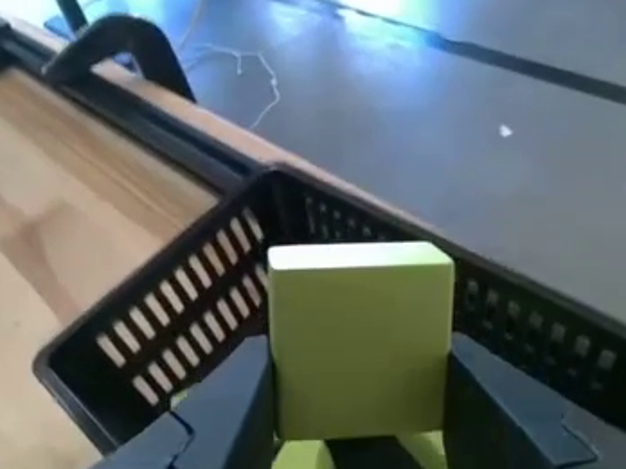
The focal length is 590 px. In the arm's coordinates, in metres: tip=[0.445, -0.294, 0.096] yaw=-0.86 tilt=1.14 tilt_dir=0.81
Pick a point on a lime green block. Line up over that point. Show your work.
Lime green block: at (360, 342)
Spot straight below the gripper: (357, 361)
Error right in the image ≈ 0.002 m
Error up in the image ≈ -0.005 m, after correcting for the viewing angle (in raw pixels, the point is above the landing spot)
Image right, in the arm's axes = (cos(yaw), sin(yaw)) = (cos(-0.86), sin(-0.86)) = (0.652, -0.758)
Image up, in the arm's axes = (-sin(yaw), cos(yaw)) = (0.758, 0.652)
Move = error right · image right + error up · image up = 0.002 · (0.652, -0.758) + (-0.005) · (0.758, 0.652) = (-0.002, -0.005) m
Goal = tip + move = (0.445, -0.294) + (-0.002, -0.005) = (0.443, -0.299) m
Length of the move = √((-0.002)² + (-0.005)²) = 0.005 m
Lined up already (within 0.02 m)? 0.005 < 0.02, so yes
